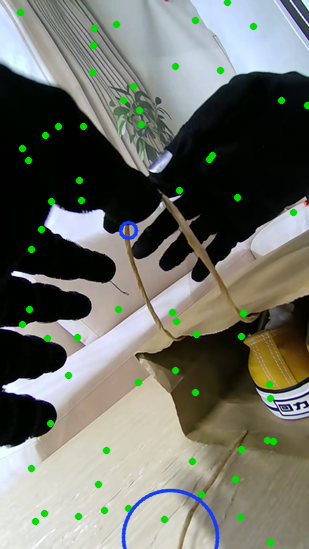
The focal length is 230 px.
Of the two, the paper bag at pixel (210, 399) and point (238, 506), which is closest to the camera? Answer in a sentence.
When the paper bag at pixel (210, 399) and point (238, 506) are compared by distance to the camera, the closer is point (238, 506).
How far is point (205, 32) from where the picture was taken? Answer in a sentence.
In this image, the depth of point (205, 32) is roughly 93.7 cm.
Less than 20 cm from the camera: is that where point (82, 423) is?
Nope.
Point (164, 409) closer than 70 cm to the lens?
Yep.
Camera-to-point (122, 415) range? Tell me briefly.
Looking through the camera, point (122, 415) is about 33.9 cm away.
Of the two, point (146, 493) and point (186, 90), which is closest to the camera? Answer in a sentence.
Between point (146, 493) and point (186, 90), the lens is nearest to point (146, 493).
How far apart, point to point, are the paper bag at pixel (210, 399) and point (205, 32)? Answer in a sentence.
In the real scene, the paper bag at pixel (210, 399) and point (205, 32) are separated by 132.8 cm, point to point.
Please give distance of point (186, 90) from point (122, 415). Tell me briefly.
Between point (186, 90) and point (122, 415), the distance is 101.8 cm.
